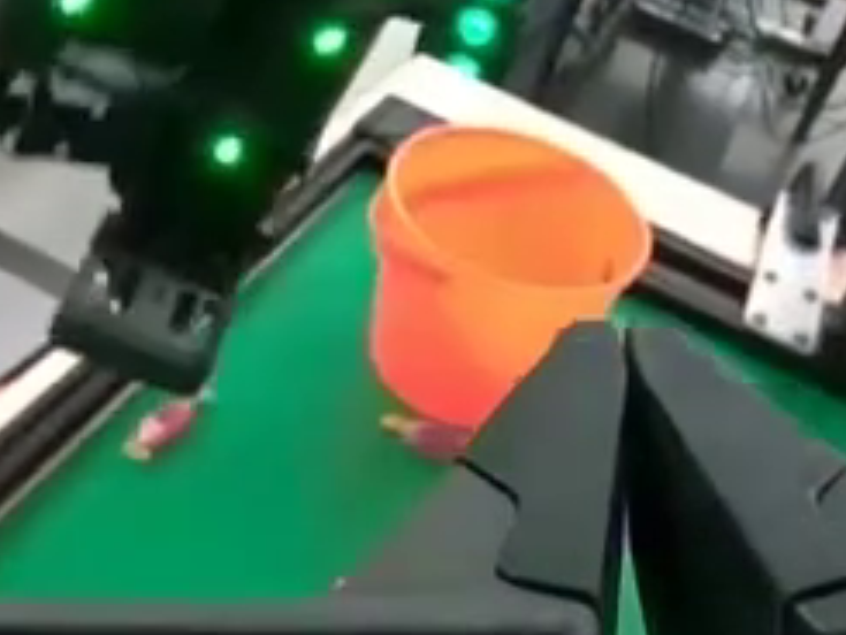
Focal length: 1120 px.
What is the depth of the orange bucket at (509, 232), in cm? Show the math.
Actual size ≈ 16.1 cm
Edges: (370, 346), (581, 163)
Size in the image = √((581 − 370)² + (346 − 163)²) = 279 px
Distance = focal length × actual size ÷ size in the image = 1120 × 16.1 ÷ 279 = 64.6 cm
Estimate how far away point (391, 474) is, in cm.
57.1
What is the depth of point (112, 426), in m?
0.543
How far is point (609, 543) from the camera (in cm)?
6.6
